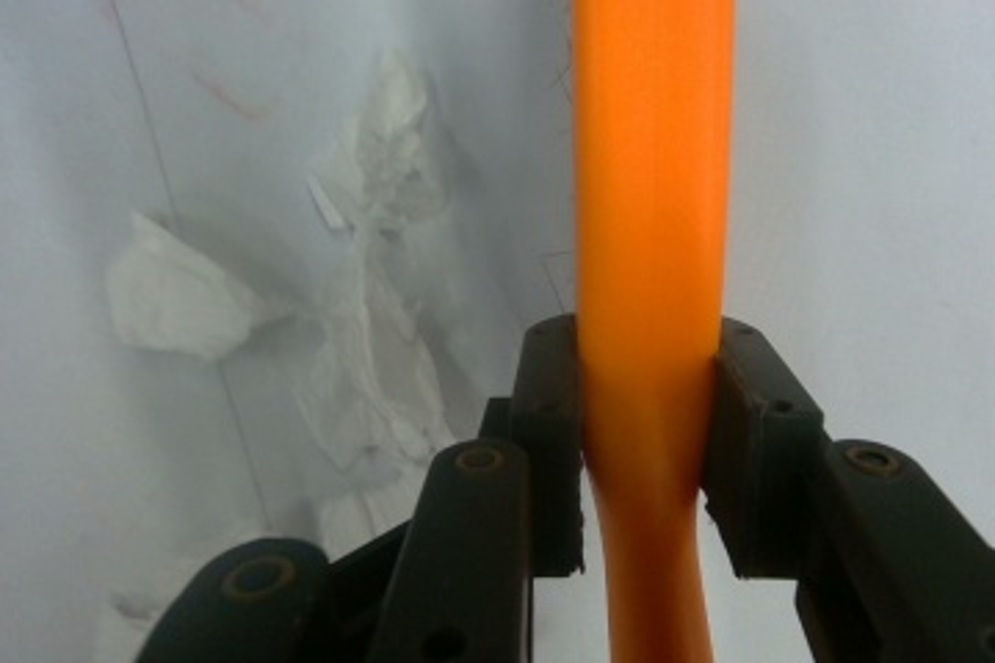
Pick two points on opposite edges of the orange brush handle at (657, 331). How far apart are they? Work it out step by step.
Physical size ≈ 2.1 cm
Edges: (579, 331), (717, 331)
Size in the image = 717 - 579 = 138 px
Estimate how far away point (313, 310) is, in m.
0.15
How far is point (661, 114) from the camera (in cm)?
8.0
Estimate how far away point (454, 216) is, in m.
0.16
